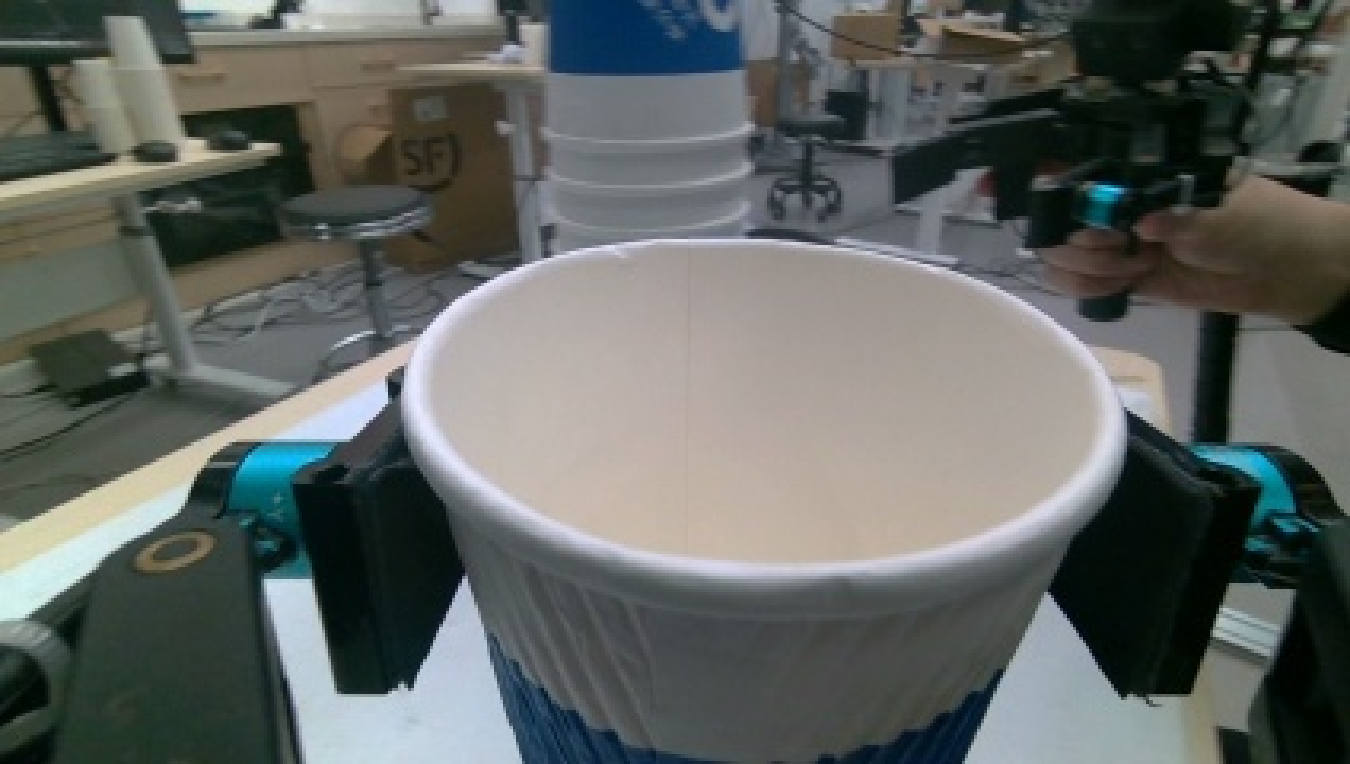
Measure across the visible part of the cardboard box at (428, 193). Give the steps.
True size ≈ 62.5 cm
Endpoints: (414, 87), (438, 264)
Apparent size = √((438 − 414)² + (264 − 87)²) = 179 px
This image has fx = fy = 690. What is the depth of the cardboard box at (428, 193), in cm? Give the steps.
Depth = focal length × true size / apparent size = 690 × 62.5 / 179 = 240.9 cm
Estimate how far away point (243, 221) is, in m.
2.46
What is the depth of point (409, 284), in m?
2.50
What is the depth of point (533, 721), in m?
0.07
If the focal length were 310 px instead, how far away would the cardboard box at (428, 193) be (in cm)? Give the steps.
Depth = focal length × true size / apparent size = 310 × 62.5 / 179 = 108.2 cm
